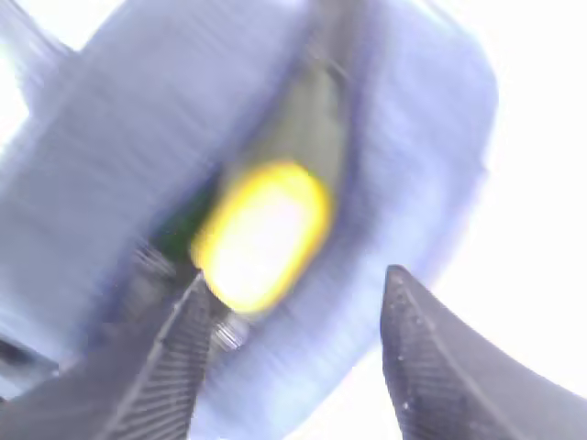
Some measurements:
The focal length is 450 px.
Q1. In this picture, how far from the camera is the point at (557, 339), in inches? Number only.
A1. 7.3

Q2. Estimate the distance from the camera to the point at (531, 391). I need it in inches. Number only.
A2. 2.6

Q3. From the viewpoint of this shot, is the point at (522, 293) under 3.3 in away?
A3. no

